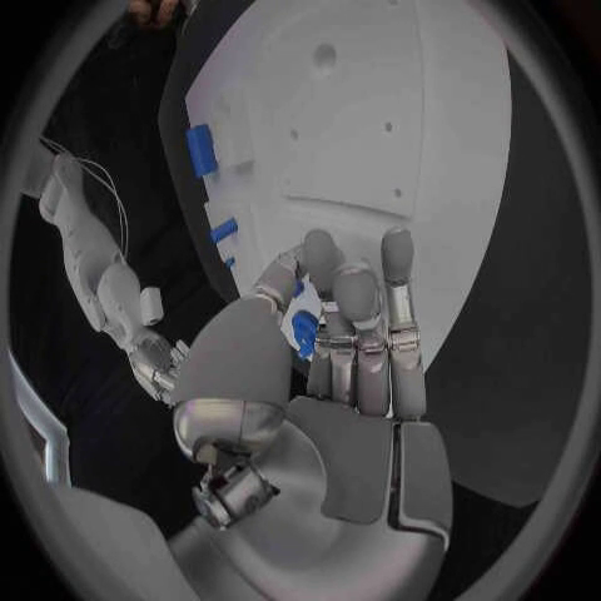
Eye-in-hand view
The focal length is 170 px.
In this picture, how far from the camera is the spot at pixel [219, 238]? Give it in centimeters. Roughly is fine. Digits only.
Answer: 19
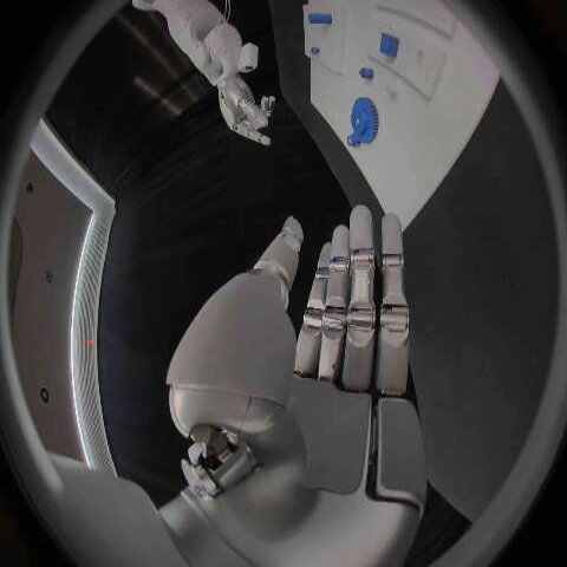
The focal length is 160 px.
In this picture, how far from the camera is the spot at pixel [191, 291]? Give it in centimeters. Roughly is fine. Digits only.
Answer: 65
